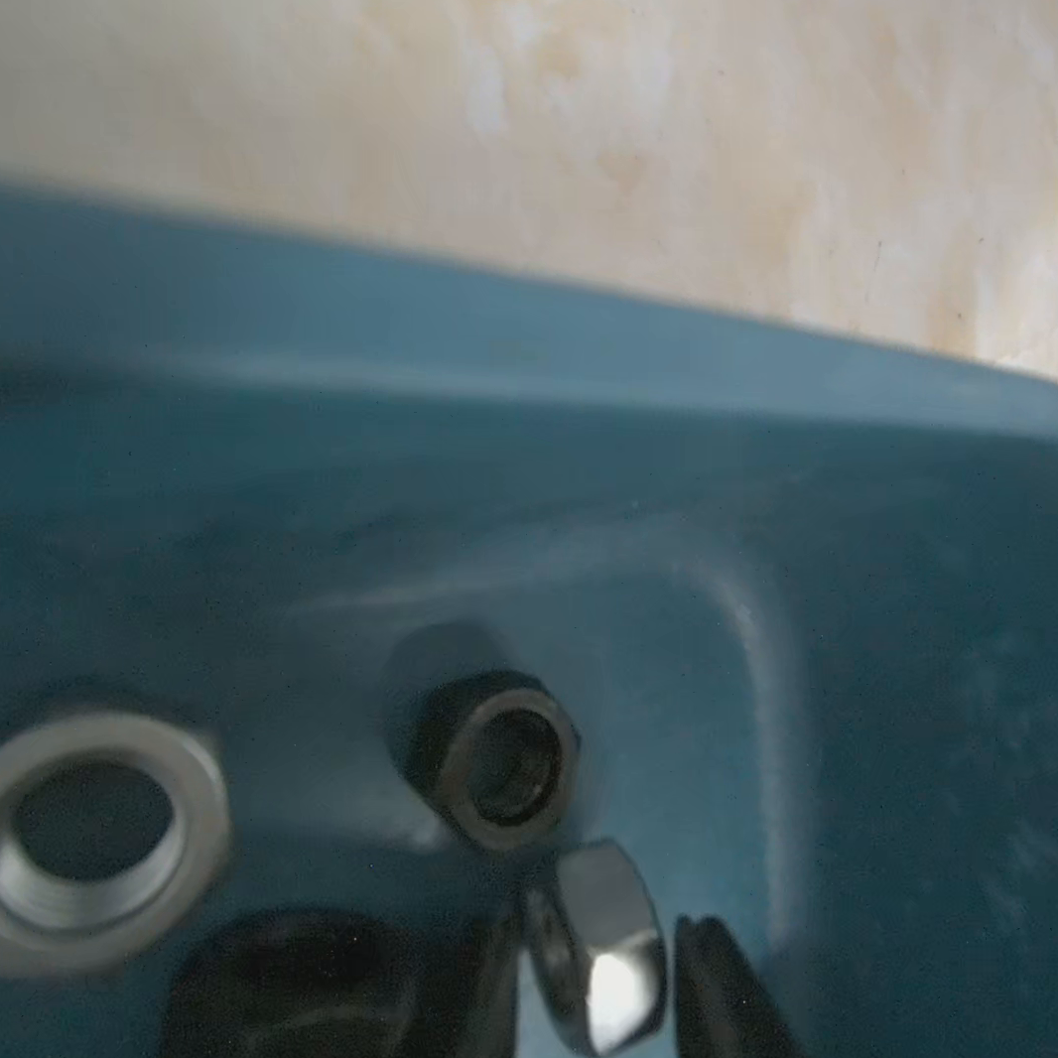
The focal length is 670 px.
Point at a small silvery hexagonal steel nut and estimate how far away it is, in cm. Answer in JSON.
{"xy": [595, 938], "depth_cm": 8.2}
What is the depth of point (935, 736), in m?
0.112
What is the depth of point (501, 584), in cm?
9.6
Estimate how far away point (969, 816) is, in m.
0.110
